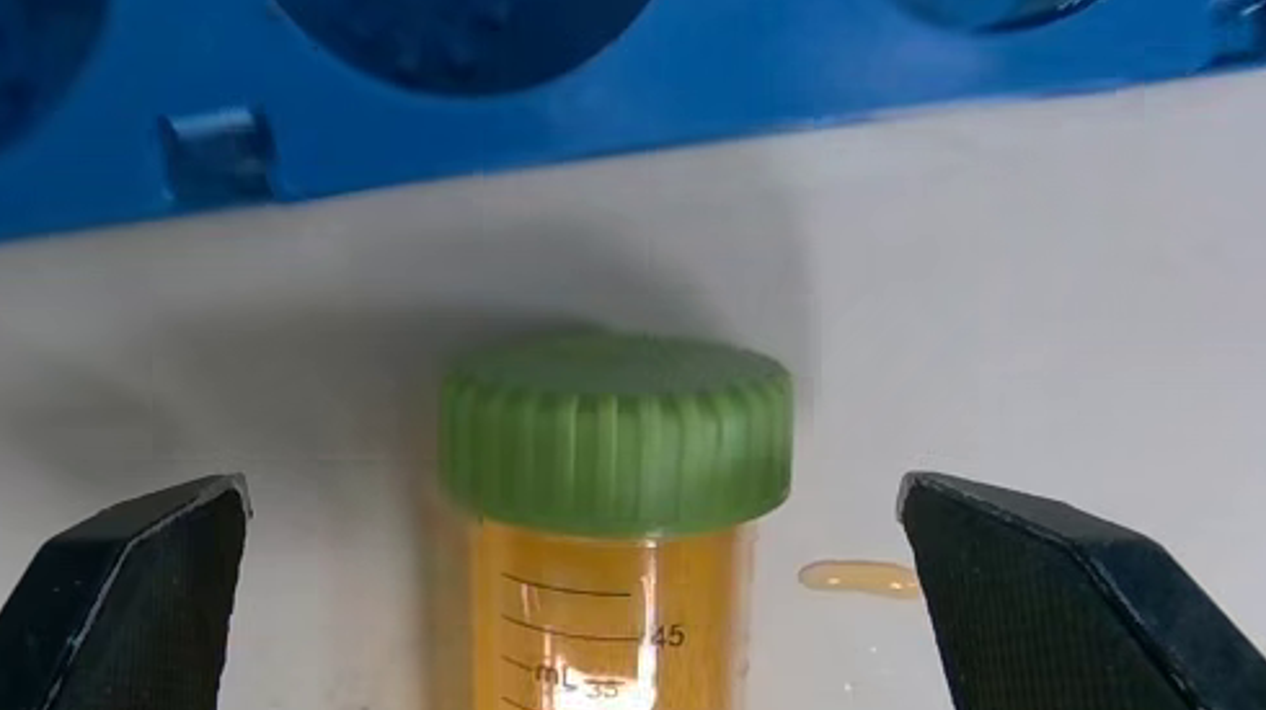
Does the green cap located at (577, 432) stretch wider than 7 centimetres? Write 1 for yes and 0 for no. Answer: 0
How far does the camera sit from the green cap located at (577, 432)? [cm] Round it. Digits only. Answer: 9
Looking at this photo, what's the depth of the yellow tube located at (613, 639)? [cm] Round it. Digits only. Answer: 10
